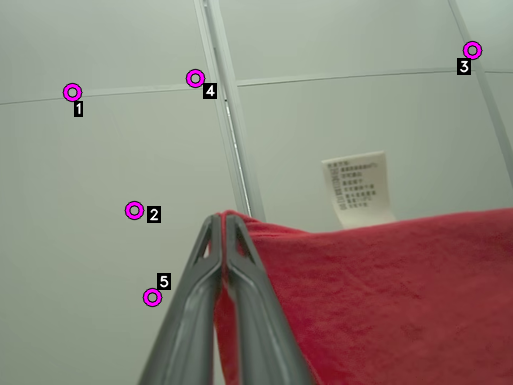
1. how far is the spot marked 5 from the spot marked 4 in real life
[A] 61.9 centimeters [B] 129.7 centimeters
A
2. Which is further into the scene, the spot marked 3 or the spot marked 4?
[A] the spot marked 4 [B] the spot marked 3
B
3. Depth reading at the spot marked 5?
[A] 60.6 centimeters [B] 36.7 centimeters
A
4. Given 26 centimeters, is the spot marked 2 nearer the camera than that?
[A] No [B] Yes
A
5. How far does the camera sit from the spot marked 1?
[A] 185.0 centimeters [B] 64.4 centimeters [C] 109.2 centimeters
B
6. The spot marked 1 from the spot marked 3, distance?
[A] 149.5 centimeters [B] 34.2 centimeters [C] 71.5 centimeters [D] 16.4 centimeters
A
